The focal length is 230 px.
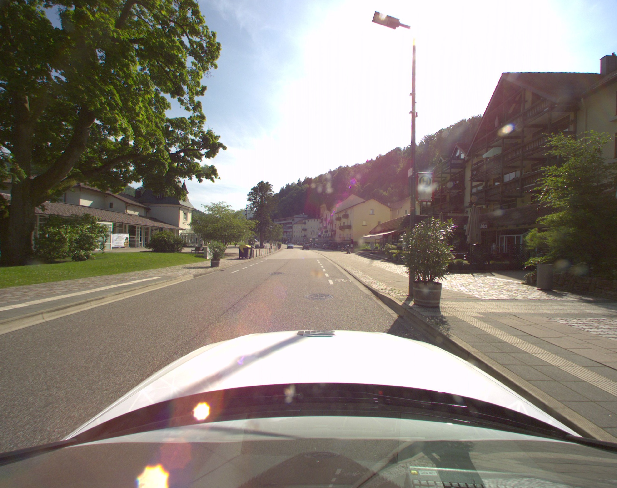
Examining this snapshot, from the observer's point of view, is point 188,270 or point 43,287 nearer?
point 43,287

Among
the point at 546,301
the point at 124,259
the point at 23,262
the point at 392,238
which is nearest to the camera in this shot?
the point at 546,301

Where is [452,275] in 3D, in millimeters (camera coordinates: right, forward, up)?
(6753, 11129, -1558)

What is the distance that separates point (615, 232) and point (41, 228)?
23004mm

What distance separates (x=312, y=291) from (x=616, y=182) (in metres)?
6.99

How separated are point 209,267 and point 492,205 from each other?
28849mm

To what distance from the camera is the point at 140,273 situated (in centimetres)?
1061

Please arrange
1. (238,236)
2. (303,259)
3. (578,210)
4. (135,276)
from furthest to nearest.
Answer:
(238,236), (303,259), (135,276), (578,210)

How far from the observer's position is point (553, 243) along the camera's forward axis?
24.9 feet

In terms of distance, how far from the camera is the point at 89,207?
33.7 meters

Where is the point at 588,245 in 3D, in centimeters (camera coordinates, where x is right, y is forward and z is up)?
(871, 730, -7)

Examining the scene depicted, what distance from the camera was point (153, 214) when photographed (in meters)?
43.8

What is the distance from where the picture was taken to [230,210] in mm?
28770

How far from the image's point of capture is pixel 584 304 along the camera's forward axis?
5430mm

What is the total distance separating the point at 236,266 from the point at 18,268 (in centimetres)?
962

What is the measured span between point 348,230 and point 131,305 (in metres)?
63.9

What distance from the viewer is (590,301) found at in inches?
225

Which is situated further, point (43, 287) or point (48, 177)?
point (48, 177)

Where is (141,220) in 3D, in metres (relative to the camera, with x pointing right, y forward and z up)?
(-27.45, 37.01, 3.56)

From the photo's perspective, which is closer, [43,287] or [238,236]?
[43,287]

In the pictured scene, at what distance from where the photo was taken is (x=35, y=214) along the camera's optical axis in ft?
37.6

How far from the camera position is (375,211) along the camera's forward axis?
6549 cm

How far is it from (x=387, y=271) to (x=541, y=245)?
6.27 m
